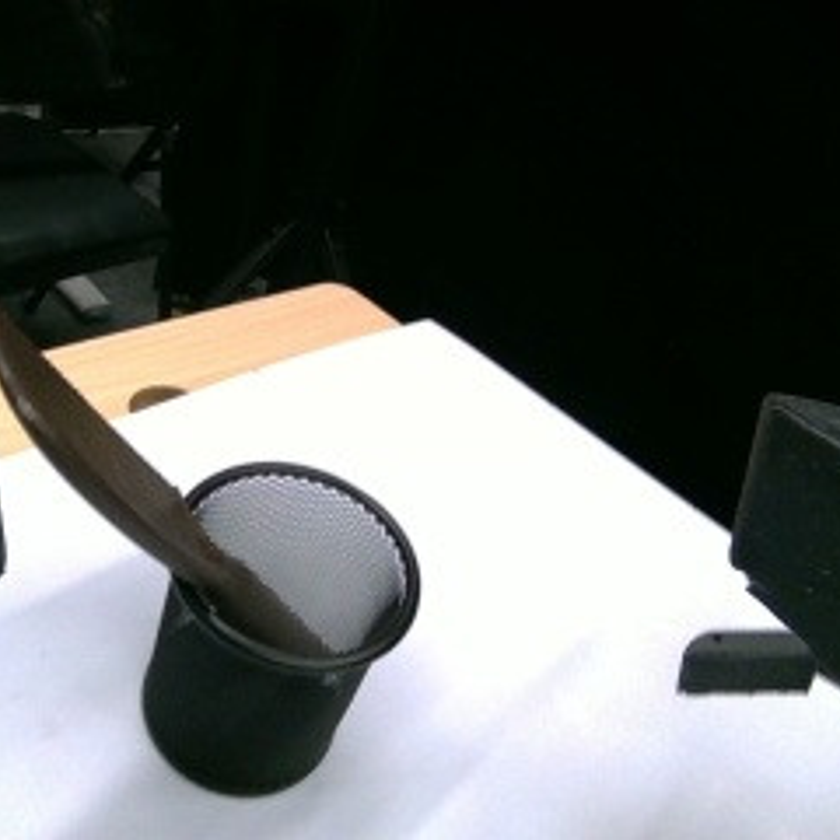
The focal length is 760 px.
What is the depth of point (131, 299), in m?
1.660
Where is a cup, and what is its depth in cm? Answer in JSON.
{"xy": [243, 701], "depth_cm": 25.6}
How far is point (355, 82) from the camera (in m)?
1.309
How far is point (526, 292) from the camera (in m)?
1.290
